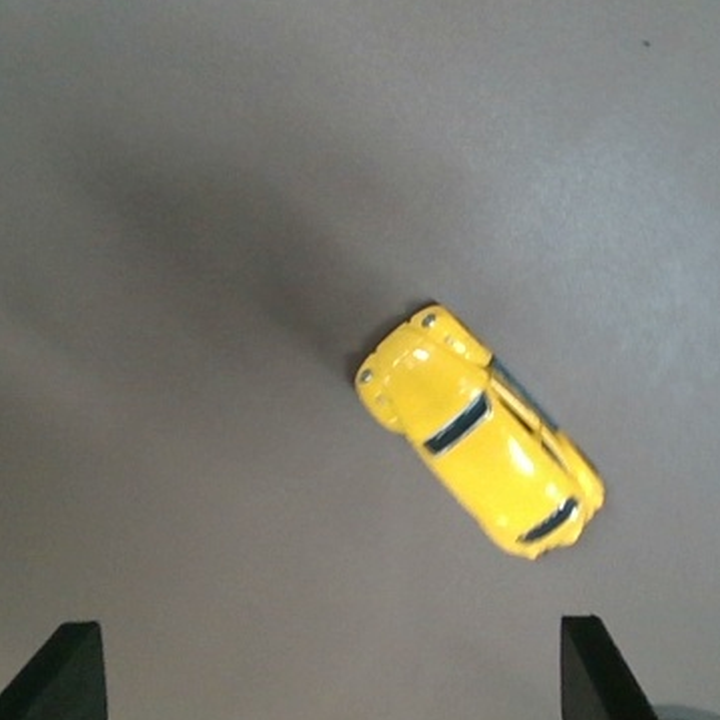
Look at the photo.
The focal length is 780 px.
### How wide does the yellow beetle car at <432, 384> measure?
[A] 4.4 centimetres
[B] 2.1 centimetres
[A]

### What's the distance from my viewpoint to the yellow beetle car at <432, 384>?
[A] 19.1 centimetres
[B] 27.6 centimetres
[B]

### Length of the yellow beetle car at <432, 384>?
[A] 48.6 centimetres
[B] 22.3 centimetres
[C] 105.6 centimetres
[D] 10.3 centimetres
[D]

